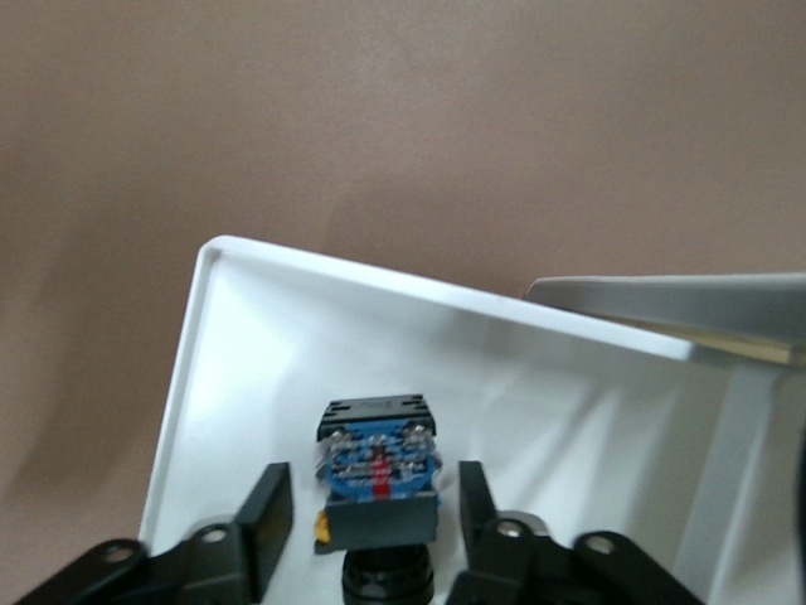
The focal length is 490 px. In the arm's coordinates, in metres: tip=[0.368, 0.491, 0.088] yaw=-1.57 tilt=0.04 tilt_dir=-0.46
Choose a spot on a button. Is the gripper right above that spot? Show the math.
Button: pixel (378, 473)
Spot straight below the gripper: (373, 482)
Gap right in the image ≈ 0.002 m
Gap up in the image ≈ 0.012 m
Image right, in the arm's axes = (cos(yaw), sin(yaw)) = (cos(-1.57), sin(-1.57)) = (0.001, -1.000)
Image up, in the arm's axes = (-sin(yaw), cos(yaw)) = (1.000, 0.001)
Move = gap right × image right + gap up × image up = 0.002 × (0.001, -1.000) + 0.012 × (1.000, 0.001) = (0.012, -0.002) m
Target = tip + move = (0.368, 0.491) + (0.012, -0.002) = (0.380, 0.489) m
Length of the move = √(0.012² + (-0.002)²) = 0.012 m
Lined up (within 0.02 m)? 0.012 < 0.02, so yes
